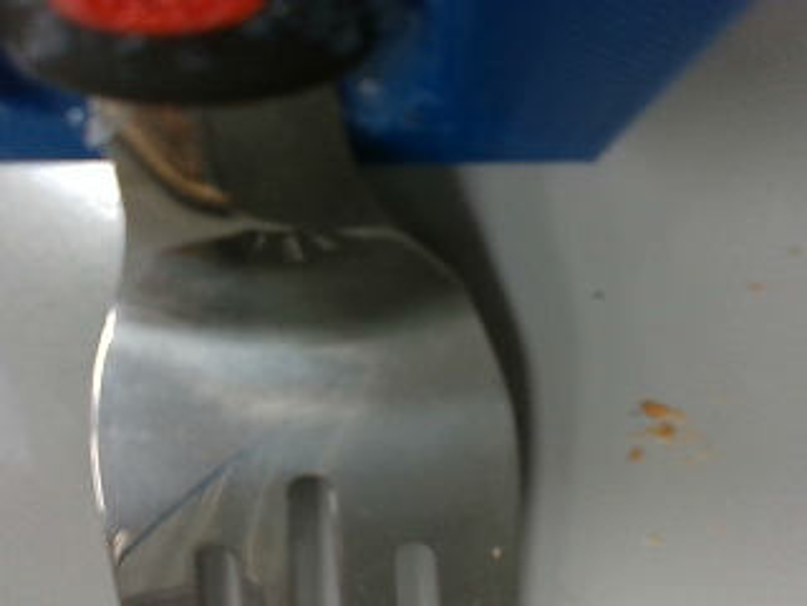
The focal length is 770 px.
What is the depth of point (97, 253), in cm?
7.6
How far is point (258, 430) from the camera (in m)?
0.080
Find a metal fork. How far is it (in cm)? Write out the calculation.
Pixel: (303, 435)
Endpoints: (102, 347), (490, 347)
Size in the image = 490 - 102 = 388 px
Actual size: about 3.9 cm
Depth = focal length * actual size / size in the image = 770 * 3.9 / 388 = 7.7 cm
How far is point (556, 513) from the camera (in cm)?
8.9
